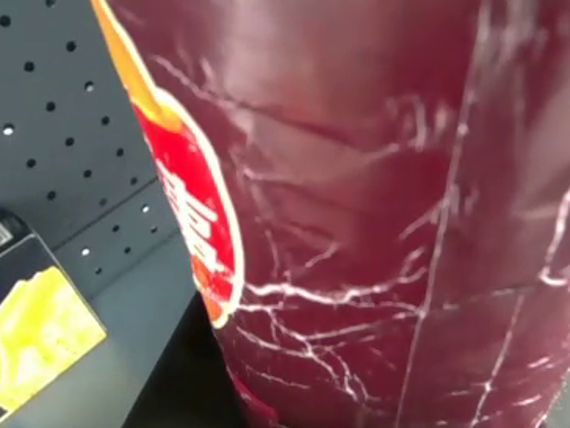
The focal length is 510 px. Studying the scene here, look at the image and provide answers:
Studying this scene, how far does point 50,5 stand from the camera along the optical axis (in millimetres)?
269

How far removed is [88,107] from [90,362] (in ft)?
0.529

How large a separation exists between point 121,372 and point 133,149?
0.145 metres

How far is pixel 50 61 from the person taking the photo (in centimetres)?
27.9

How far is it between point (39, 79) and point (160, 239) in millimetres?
148

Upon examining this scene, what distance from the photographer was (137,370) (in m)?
0.341

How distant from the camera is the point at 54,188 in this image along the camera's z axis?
1.022 feet

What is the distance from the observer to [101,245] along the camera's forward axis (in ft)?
1.161

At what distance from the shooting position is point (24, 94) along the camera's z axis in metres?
0.278

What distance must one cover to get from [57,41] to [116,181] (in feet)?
0.308

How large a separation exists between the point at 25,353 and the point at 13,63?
0.158 meters

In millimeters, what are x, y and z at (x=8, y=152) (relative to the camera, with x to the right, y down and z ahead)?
(-146, -32, 284)

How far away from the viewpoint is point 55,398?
12.72 inches

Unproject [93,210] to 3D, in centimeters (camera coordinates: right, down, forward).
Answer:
(-12.1, -0.2, 33.7)

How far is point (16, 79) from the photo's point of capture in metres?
0.271

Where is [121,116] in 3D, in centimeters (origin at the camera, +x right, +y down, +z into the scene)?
(-9.9, -5.9, 32.4)

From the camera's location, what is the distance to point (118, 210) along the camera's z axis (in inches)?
13.86
